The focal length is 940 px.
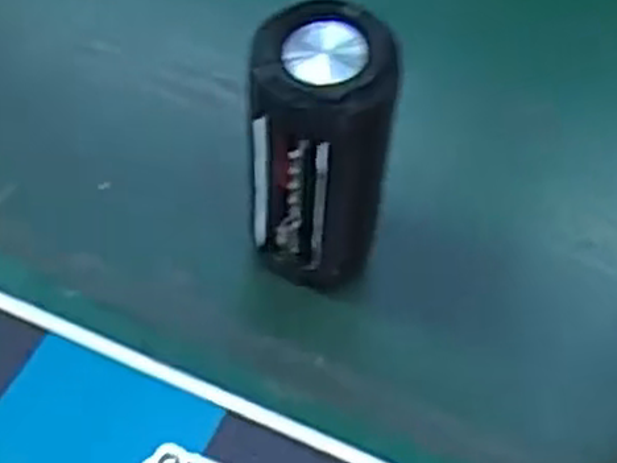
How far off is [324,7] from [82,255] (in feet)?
0.611

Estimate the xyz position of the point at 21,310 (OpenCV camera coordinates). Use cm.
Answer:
(-13.4, 3.7, 44.2)

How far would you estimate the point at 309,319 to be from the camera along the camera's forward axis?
18.52 inches

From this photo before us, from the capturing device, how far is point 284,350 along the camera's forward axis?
454 millimetres

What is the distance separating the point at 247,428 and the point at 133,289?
99mm

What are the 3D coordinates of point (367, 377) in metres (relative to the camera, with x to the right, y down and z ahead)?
(0.028, 0.070, 0.452)

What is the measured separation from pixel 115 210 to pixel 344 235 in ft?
0.430

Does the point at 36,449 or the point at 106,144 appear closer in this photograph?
the point at 36,449

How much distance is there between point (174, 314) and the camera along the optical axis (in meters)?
0.457

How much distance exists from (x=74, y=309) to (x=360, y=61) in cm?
18.3

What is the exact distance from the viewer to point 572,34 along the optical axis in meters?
0.684

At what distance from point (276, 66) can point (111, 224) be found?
0.159 m

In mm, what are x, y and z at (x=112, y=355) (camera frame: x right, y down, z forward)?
(-90, 57, 434)

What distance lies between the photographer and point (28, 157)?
1.701 feet

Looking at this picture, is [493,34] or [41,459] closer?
[41,459]

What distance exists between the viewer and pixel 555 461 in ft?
1.405

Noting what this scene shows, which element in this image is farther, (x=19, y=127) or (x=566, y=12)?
(x=566, y=12)

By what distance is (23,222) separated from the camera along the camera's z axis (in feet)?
1.615

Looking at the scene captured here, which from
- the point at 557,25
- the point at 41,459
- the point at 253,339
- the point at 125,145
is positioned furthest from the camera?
the point at 557,25

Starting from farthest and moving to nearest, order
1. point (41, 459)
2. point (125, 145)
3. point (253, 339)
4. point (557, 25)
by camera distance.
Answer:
1. point (557, 25)
2. point (125, 145)
3. point (253, 339)
4. point (41, 459)

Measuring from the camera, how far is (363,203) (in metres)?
0.450

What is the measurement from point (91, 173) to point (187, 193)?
55 millimetres

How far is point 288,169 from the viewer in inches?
16.15
